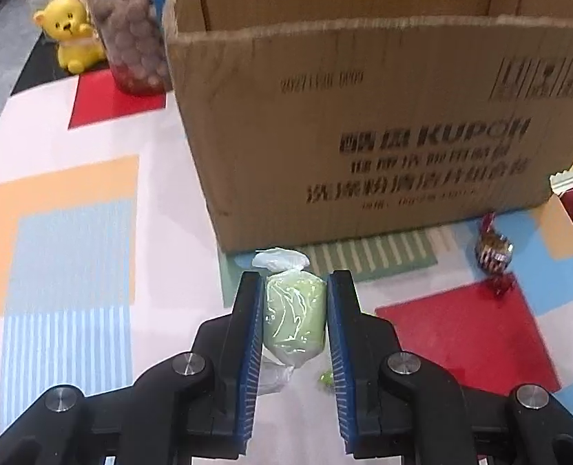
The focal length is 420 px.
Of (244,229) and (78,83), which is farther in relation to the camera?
(78,83)

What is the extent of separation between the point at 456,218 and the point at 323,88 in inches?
5.91

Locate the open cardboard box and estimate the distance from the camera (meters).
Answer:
(390, 115), 0.178 meters

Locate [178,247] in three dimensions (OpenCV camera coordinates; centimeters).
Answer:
(-7.2, 1.1, 27.5)

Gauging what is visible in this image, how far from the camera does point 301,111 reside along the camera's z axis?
0.170 m

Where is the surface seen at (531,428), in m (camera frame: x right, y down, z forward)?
(0.043, 0.037, 0.061)

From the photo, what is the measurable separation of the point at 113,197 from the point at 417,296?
0.738ft

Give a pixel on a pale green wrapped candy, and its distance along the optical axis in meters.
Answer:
[295,313], 0.121 meters

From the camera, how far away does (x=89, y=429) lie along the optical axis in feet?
0.230

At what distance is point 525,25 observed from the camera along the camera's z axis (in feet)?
0.459

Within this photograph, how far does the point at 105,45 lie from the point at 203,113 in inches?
9.25

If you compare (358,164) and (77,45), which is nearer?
(358,164)

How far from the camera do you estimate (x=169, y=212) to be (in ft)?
0.951

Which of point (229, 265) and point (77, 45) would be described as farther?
point (77, 45)

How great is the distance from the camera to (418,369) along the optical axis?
8.0cm

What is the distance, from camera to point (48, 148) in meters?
0.333

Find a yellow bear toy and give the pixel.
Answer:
[69, 33]

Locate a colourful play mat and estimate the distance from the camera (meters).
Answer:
(52, 260), 0.272 meters

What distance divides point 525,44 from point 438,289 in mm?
154

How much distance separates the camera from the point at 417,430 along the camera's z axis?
6.6 centimetres

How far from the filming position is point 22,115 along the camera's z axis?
361mm
